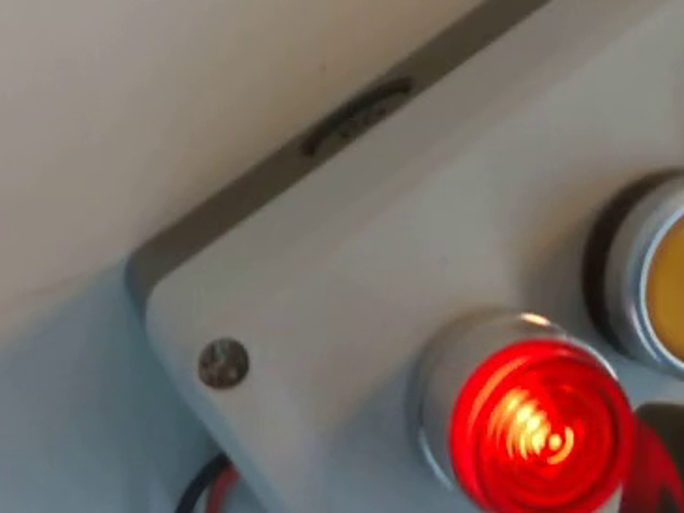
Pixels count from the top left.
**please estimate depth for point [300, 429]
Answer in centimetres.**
15 centimetres

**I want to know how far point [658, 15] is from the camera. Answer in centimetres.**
15 centimetres

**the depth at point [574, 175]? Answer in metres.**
0.15 metres

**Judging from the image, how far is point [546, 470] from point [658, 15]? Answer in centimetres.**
6 centimetres

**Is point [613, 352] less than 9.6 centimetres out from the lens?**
no

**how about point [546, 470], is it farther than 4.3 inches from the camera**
yes

